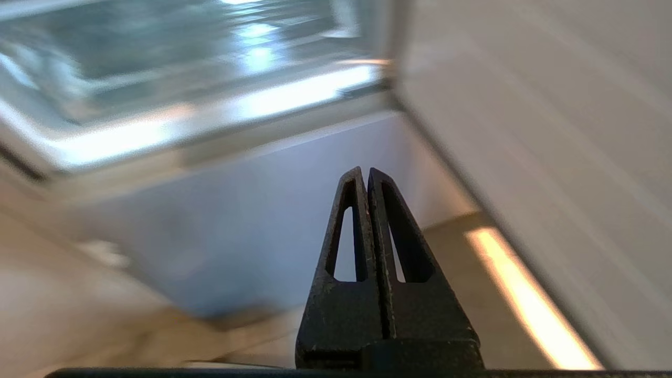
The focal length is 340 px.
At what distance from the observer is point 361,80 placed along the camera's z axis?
56.7 centimetres

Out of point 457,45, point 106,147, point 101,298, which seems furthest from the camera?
point 101,298

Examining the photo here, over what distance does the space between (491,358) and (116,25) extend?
1.237m

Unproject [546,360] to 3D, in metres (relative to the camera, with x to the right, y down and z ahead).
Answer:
(0.665, 0.535, 1.049)

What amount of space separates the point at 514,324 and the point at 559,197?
1027 mm

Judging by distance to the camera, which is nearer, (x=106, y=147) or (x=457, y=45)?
(x=457, y=45)

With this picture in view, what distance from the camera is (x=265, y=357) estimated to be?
42.11 inches

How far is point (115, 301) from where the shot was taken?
0.880 metres

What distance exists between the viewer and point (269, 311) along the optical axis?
109.9cm

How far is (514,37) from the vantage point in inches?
10.82

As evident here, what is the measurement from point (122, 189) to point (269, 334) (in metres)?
0.787

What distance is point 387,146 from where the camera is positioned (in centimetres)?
62.2

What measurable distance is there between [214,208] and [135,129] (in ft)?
0.571

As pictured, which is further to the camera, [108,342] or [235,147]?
[108,342]

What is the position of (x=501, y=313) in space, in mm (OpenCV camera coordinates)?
(566, 418, 1141)

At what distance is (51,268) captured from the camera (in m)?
0.694

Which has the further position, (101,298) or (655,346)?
(101,298)

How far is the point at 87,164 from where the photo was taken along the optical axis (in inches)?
19.92

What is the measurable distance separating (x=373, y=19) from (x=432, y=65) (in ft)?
0.555

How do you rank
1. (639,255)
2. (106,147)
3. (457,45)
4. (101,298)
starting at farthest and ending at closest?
(101,298) > (106,147) > (457,45) > (639,255)

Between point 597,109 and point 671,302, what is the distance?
140mm

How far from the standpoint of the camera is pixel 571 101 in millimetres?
245

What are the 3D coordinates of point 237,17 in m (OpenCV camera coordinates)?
(-0.139, -0.246, 0.478)
